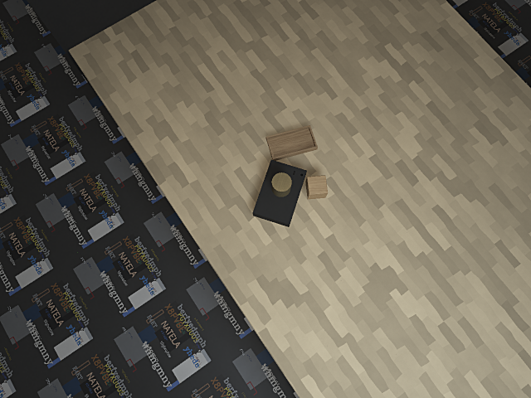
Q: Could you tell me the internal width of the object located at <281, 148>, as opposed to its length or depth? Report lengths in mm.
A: 61
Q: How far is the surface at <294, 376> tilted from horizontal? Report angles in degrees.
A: 0
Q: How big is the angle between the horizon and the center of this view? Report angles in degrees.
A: 74
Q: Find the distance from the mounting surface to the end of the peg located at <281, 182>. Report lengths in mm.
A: 51
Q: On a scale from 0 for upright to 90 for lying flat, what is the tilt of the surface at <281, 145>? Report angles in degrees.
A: 90
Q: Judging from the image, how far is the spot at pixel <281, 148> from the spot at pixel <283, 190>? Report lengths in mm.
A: 168
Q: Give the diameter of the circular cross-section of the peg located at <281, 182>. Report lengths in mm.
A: 51
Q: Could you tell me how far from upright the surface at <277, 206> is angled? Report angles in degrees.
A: 90
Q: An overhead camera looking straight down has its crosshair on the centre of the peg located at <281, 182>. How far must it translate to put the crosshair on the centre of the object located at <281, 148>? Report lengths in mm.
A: 144
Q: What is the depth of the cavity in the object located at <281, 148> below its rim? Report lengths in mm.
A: 11
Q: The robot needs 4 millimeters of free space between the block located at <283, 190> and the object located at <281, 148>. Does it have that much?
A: Yep
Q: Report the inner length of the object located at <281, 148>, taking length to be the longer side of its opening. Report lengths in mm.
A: 120
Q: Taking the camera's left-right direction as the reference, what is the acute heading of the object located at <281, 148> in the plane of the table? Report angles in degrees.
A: 16
